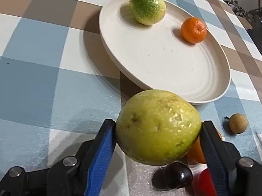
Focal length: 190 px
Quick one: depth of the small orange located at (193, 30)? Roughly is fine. About 29 centimeters.
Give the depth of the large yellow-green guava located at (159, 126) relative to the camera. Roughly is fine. 10 centimeters.
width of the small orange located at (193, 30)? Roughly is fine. Best guess: 4 centimeters.
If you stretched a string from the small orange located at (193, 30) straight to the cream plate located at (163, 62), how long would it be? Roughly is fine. Somewhere around 8 centimeters.
